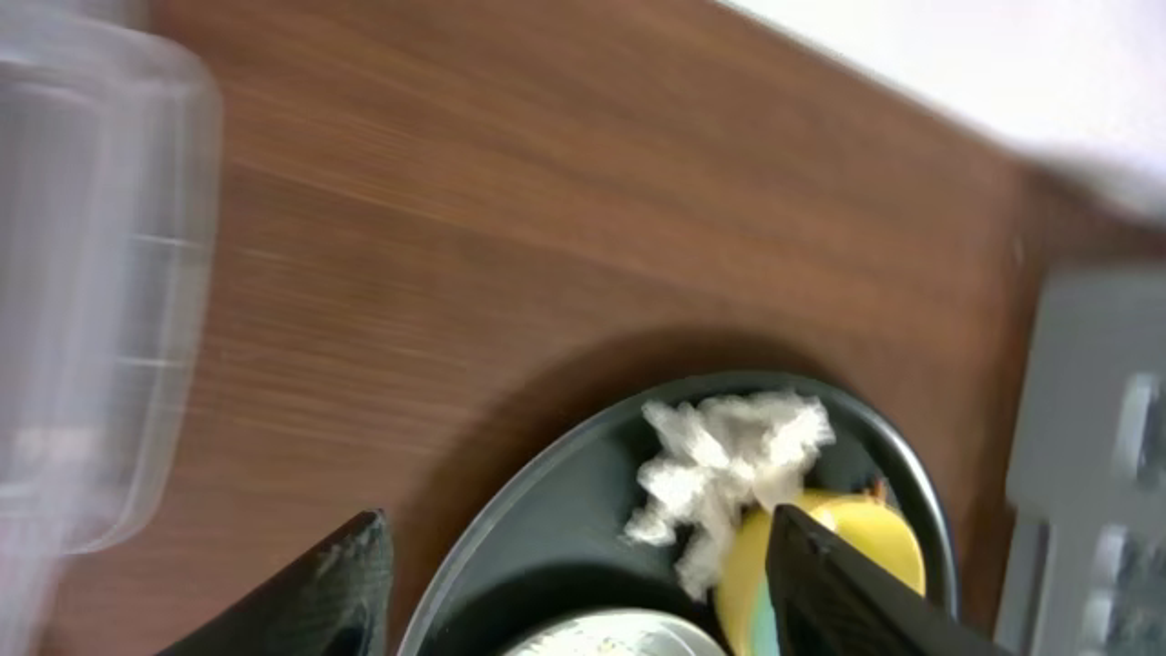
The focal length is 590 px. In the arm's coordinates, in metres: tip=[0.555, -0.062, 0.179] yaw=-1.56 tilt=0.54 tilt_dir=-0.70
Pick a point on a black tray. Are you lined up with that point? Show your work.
Black tray: at (540, 563)
Going straight down, the gripper lands at: (432, 380)
Offset right in the picture: about 0.052 m
Offset up in the picture: about -0.094 m
Picture right, in the arm's axes = (cos(yaw), sin(yaw)) = (cos(-1.56), sin(-1.56)) = (0.011, -1.000)
Picture up, in the arm's axes = (-sin(yaw), cos(yaw)) = (1.000, 0.011)
Move = offset right * picture right + offset up * picture up = 0.052 * (0.011, -1.000) + (-0.094) * (1.000, 0.011) = (-0.093, -0.053) m
Goal = tip + move = (0.555, -0.062) + (-0.093, -0.053) = (0.462, -0.115) m
Length of the move = sqrt((-0.093)^2 + (-0.053)^2) = 0.107 m
Lined up (within 0.02 m)? 0.107 >= 0.02, so no
